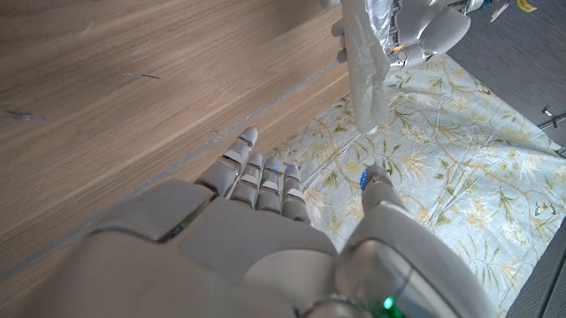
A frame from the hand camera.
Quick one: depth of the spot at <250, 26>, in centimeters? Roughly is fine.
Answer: 28
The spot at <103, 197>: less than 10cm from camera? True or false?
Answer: false
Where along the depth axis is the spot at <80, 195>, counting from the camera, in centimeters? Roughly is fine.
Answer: 29
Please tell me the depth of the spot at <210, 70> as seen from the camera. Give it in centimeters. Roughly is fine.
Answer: 29
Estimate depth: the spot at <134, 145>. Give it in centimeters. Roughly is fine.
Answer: 29
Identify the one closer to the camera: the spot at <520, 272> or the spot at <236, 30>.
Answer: spot at <236, 30>
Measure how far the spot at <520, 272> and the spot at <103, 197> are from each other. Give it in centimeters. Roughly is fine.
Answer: 111
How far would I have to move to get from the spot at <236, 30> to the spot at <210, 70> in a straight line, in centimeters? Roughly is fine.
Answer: 6
